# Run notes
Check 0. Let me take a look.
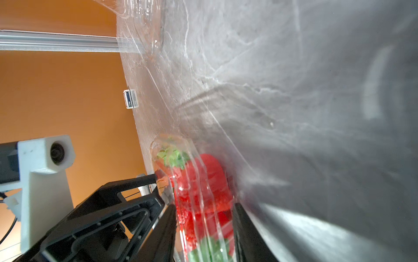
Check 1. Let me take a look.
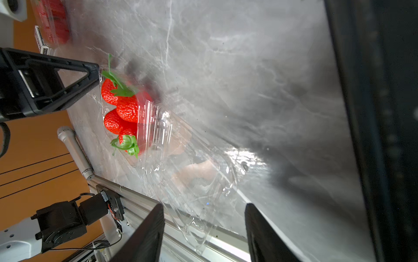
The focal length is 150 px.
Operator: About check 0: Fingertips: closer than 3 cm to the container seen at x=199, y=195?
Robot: yes
